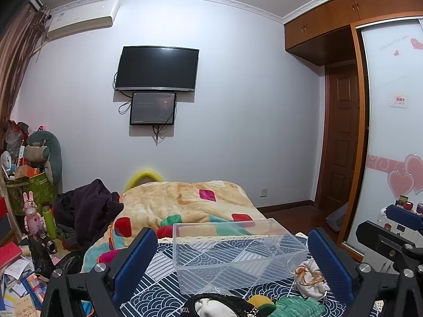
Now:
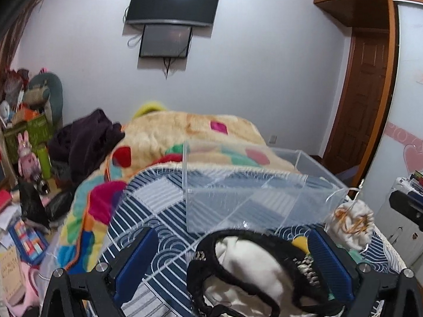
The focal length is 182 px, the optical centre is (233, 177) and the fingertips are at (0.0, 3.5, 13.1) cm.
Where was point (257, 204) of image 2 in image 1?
[236, 269]
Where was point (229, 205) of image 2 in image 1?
[212, 272]
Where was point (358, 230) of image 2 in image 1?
[317, 281]
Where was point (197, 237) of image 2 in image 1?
[188, 297]
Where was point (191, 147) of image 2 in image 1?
[183, 219]
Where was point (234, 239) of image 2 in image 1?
[206, 300]
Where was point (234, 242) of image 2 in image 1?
[206, 301]
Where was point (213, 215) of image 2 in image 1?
[200, 280]
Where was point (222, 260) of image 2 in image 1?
[199, 312]
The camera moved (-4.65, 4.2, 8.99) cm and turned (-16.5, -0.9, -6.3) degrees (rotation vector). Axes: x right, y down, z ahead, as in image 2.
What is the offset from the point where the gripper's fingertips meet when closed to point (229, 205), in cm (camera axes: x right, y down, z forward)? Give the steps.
In image 1: (212, 272)
Lens distortion: too large to triangulate
Depth by eye ≈ 21.4 cm
Right of the camera = (x - centre x) · depth / focal length = (229 - 233) · 21.4 / 182 = -0.5 cm
Down from the camera = (y - centre y) · depth / focal length = (205 - 177) · 21.4 / 182 = 3.3 cm
Offset = (right, down, depth) - fingertips = (-0.5, 3.3, 21.4) - (0.0, 3.5, 13.1) = (-0.5, -0.2, 8.3) cm
Is that point where the fingertips would close? no
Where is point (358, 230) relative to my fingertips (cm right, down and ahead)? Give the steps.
In image 1: (317, 281)
Lens distortion: too large to triangulate
Depth by eye ≈ 21.4 cm
Right of the camera ≈ 18.4 cm
Down from the camera ≈ 7.7 cm
Offset = (right, down, depth) - fingertips = (18.4, 7.7, 21.4) - (0.0, 3.5, 13.1) = (18.4, 4.2, 8.3) cm
Is that point where the fingertips would close? no
